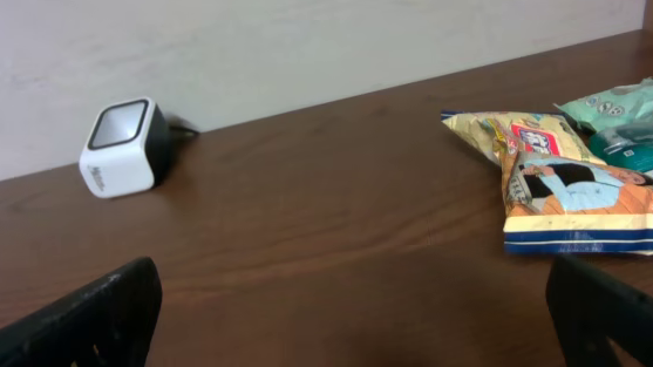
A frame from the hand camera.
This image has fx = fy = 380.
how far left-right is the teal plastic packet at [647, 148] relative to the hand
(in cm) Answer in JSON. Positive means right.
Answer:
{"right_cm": 24.7}
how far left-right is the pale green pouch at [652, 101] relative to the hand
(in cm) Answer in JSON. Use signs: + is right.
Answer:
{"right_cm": 30.0}
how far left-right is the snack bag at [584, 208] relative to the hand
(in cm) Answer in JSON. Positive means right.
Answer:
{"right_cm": 14.5}
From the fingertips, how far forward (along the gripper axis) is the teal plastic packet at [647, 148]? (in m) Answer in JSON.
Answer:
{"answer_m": 0.217}
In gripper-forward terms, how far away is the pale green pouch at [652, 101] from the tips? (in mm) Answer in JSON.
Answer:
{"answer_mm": 292}
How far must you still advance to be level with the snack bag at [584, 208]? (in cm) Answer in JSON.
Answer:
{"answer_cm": 12.8}
